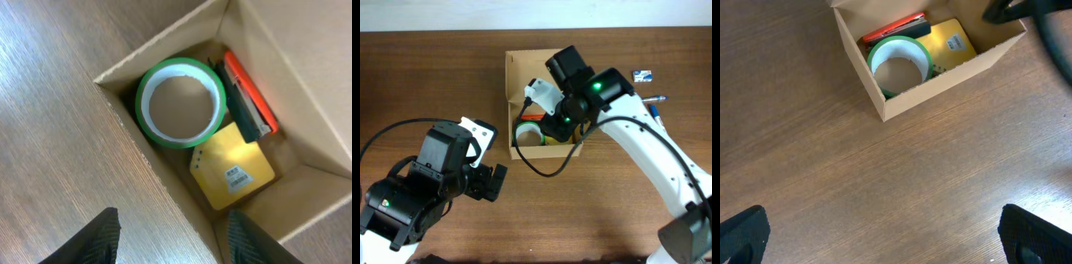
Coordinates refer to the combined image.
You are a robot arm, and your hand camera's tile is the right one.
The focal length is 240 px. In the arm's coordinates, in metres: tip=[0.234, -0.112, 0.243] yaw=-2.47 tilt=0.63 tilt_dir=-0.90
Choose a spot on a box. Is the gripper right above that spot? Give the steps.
Box: at (945, 77)
Spot straight below the gripper: (885, 186)
Offset right in the picture: about 0.070 m
Offset up in the picture: about 0.130 m
Picture right, in the arm's axes = (cos(yaw), sin(yaw)) = (cos(-2.47), sin(-2.47)) = (-0.783, -0.622)
Picture up, in the arm's axes = (-sin(yaw), cos(yaw)) = (0.622, -0.783)
Move = offset right * picture right + offset up * picture up = 0.070 * (-0.783, -0.622) + 0.130 * (0.622, -0.783) = (0.026, -0.145) m
Goal = tip + move = (0.234, -0.112) + (0.026, -0.145) = (0.260, -0.257) m
Distance to move = sqrt(0.026^2 + (-0.145)^2) = 0.147 m
Lined up (within 0.02 m)? 0.147 >= 0.02, so no
